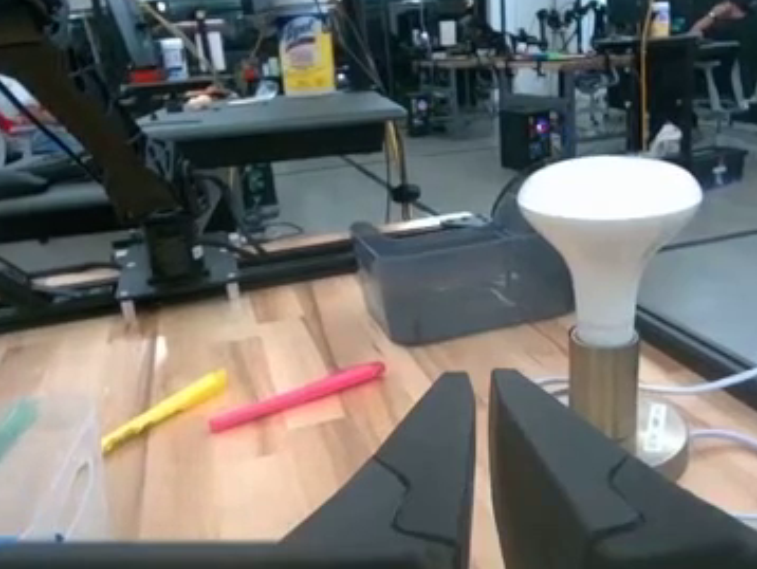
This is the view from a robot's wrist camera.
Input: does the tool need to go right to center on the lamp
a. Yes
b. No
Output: a
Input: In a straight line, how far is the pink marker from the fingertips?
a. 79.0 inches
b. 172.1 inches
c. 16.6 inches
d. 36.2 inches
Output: c
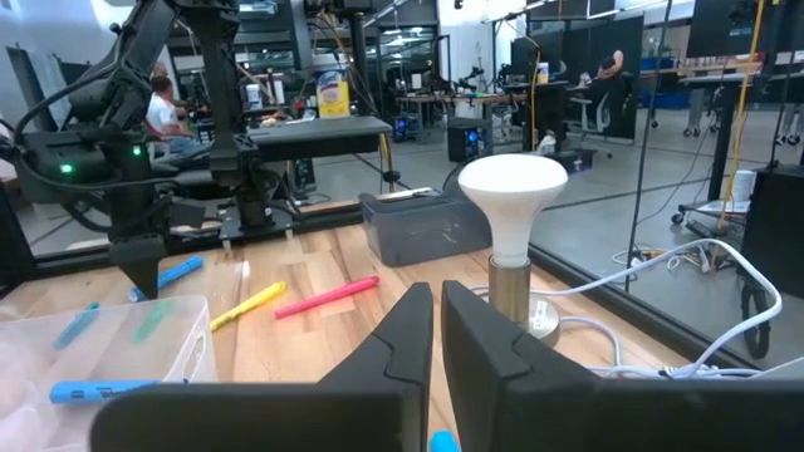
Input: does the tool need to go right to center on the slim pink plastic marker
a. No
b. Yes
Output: a
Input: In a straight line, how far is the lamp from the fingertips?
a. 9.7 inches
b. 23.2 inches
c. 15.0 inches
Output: a
